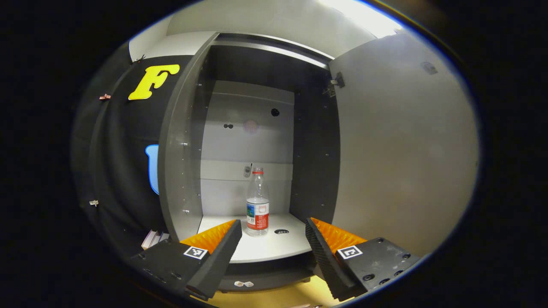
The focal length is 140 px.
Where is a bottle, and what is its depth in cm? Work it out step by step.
Position in the image: (257, 191)
Endpoints: (246, 201), (269, 201)
Size in pixels = 269 - 246 = 23 px
True size ≈ 5.9 cm
Depth = focal length · true size / size in pixels = 140 · 5.9 / 23 = 35.9 cm
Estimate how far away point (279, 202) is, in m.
0.529
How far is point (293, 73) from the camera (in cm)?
38.2
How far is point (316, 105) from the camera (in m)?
0.410
